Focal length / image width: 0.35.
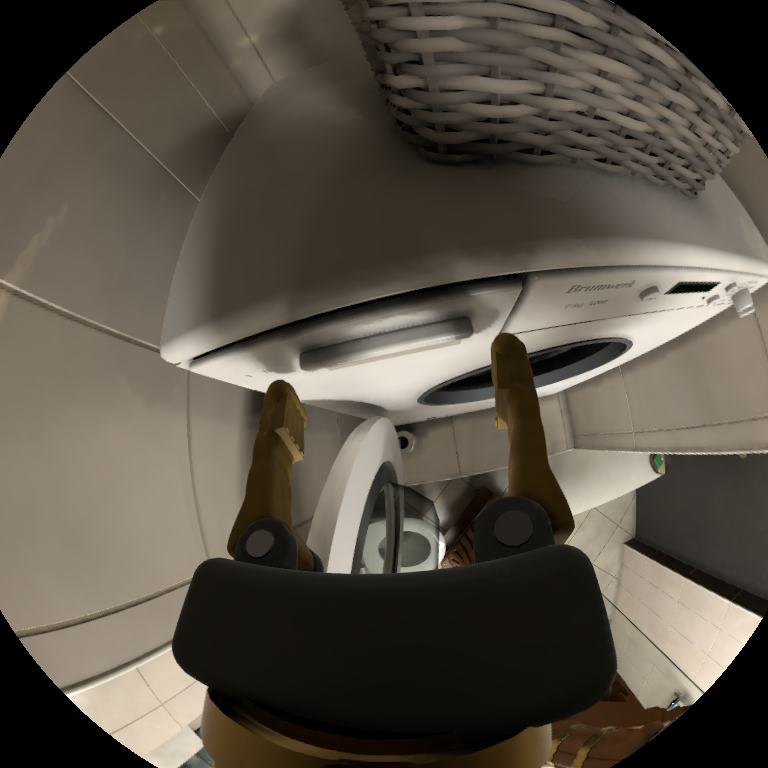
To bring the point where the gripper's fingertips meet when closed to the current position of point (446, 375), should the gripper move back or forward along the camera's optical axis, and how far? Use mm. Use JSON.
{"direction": "forward", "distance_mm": 131}

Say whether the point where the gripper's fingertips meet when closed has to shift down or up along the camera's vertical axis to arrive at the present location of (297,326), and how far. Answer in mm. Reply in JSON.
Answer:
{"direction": "up", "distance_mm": 25}

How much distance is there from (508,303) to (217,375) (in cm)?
17.4

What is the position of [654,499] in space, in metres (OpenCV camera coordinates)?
(1.804, 0.770, 1.010)

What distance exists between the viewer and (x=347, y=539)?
217 mm

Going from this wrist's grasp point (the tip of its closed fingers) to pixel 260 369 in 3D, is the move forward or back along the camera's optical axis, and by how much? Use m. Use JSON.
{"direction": "forward", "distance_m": 0.020}

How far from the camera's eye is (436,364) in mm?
220

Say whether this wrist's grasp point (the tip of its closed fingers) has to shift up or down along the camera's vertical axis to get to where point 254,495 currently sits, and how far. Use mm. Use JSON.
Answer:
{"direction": "down", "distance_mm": 40}

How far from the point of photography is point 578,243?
0.08m

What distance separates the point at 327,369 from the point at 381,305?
79 mm

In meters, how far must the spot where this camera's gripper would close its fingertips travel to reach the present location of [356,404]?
0.23

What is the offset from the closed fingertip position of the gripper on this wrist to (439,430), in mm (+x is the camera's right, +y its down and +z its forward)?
(187, 162, 762)

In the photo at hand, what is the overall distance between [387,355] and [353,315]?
5.4cm

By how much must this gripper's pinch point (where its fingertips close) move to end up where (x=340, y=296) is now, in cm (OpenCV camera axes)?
(-2.1, -3.2, -3.4)

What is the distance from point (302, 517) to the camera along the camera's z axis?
361 mm

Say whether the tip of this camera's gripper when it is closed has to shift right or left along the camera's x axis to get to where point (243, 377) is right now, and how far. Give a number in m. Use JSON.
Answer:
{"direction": "left", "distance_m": 0.098}

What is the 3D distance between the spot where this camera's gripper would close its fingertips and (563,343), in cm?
18.3

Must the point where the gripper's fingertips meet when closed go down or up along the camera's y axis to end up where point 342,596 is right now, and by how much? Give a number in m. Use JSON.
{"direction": "down", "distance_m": 0.038}

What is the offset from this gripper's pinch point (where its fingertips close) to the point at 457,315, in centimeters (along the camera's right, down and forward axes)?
(3.2, -3.1, -1.1)

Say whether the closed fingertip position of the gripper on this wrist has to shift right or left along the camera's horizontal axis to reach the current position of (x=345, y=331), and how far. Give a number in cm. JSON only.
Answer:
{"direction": "left", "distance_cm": 2.2}
